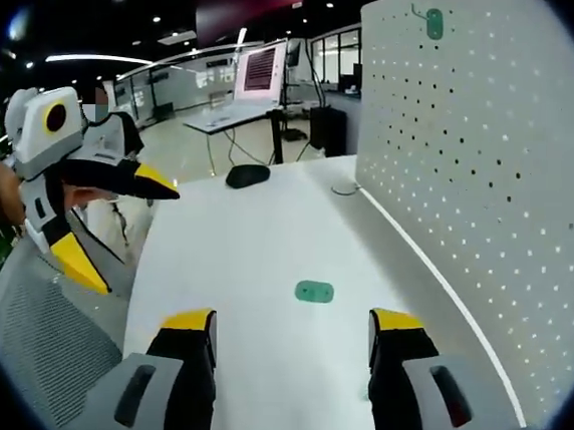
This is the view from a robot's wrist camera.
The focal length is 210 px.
Question: Which one's nearer, the green plate at (315, 290) or pixel (111, 236)?
Answer: The green plate at (315, 290)

Question: How long would a straight line from the green plate at (315, 290) to pixel (274, 102) be?
Answer: 588 mm

Question: I want the one farther from the camera, pixel (413, 222) or pixel (379, 300).
Answer: Pixel (413, 222)

Question: Quick one: depth of pixel (237, 223)?
Answer: 353 mm

